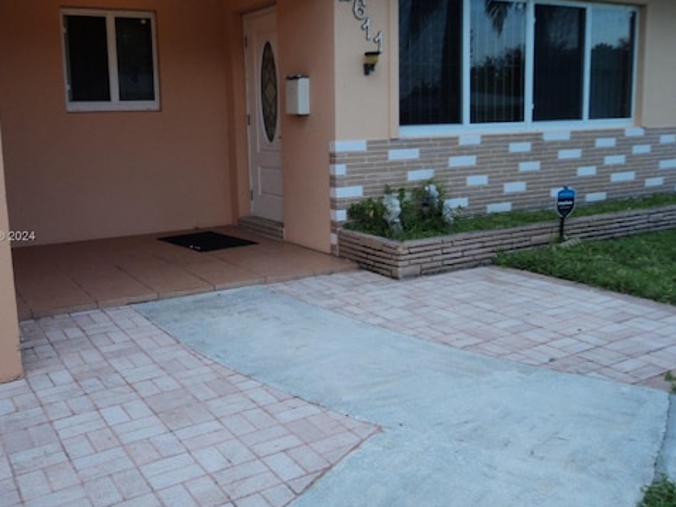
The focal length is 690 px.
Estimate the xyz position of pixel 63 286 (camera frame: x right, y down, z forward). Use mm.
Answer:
(-2309, 275, 5718)

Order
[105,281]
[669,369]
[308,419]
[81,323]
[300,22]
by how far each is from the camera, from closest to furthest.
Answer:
[308,419]
[669,369]
[81,323]
[105,281]
[300,22]

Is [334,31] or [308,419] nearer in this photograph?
[308,419]

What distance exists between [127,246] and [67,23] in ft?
8.20

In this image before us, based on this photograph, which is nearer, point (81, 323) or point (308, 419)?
point (308, 419)

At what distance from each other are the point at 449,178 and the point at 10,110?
4689mm

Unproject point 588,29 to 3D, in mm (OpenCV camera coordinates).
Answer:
(3070, -2754, 8547)

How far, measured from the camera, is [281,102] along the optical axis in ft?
24.7

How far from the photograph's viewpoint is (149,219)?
8.11 meters

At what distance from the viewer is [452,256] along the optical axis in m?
6.61

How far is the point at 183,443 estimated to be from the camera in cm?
327

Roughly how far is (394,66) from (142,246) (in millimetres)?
3256

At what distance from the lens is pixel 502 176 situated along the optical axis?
26.0 ft

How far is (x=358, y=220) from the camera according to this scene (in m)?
6.80

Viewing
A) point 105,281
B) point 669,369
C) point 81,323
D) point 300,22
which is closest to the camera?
point 669,369

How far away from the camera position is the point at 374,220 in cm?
672

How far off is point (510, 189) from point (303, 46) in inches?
114

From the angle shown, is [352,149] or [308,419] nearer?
[308,419]

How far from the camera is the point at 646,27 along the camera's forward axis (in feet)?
29.8

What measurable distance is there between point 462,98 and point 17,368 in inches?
212

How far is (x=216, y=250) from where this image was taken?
23.5ft

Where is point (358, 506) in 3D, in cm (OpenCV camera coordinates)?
(8, 100, 278)

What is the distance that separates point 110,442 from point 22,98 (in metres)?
5.07
